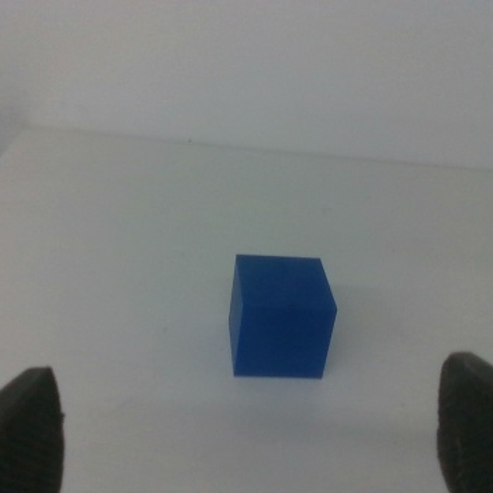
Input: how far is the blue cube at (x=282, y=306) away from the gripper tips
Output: around 0.198 metres
